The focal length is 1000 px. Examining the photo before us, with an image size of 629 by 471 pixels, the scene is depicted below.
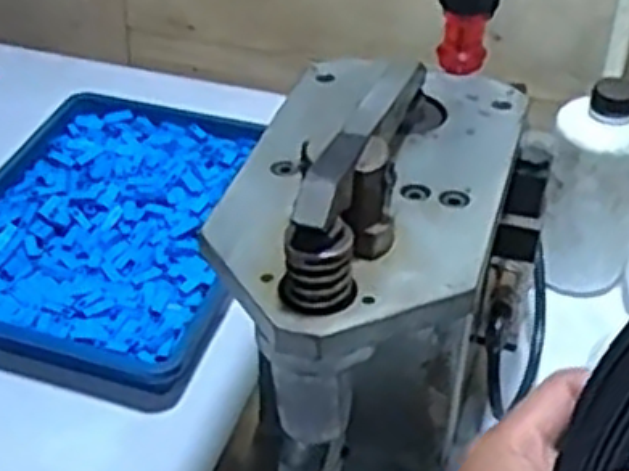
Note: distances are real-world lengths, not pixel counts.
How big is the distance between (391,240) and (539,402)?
0.391 ft

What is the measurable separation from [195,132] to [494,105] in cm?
37.4

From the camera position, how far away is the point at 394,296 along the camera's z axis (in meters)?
0.451

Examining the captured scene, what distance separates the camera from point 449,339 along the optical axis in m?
0.559

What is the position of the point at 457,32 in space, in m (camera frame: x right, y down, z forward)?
(0.084, -0.121, 0.608)

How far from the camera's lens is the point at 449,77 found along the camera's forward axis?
598 mm

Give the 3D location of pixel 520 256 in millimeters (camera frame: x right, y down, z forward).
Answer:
(124, 13, 620)

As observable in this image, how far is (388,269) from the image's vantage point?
0.471 metres

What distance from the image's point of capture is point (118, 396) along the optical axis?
67.9 cm

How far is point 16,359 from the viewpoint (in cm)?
70.0

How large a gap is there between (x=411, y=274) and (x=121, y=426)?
288 millimetres

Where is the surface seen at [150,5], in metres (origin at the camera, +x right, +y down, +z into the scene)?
(-0.185, -0.259, 1.119)

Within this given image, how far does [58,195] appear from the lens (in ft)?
2.712

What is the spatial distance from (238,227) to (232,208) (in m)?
0.018

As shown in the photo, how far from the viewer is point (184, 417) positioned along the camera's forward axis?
67.2 cm

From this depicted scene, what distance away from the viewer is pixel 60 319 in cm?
72.5

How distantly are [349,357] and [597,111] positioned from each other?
356 mm

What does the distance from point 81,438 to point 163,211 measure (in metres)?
0.229
